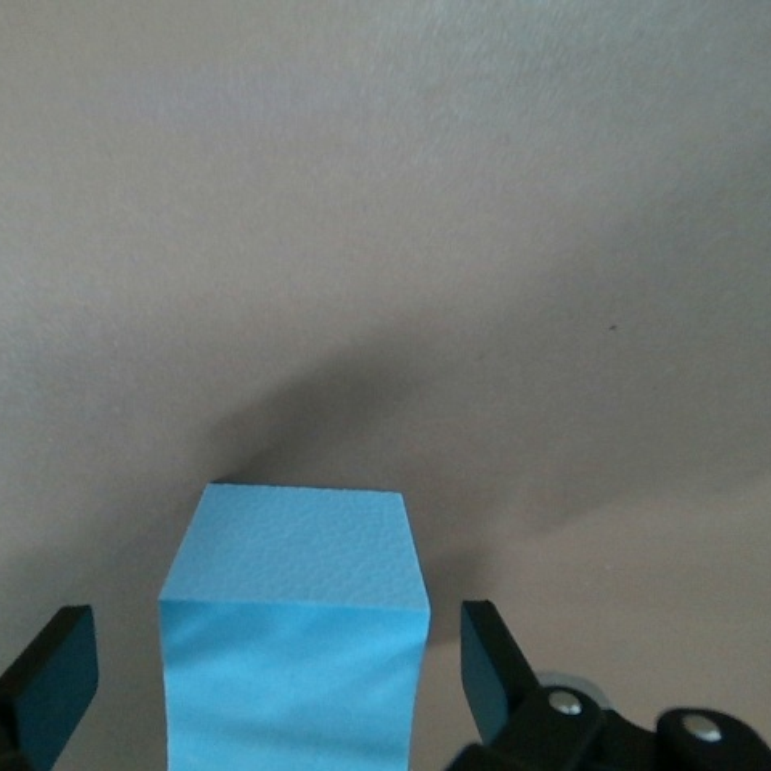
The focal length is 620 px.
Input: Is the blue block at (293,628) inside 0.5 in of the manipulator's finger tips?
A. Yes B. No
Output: B
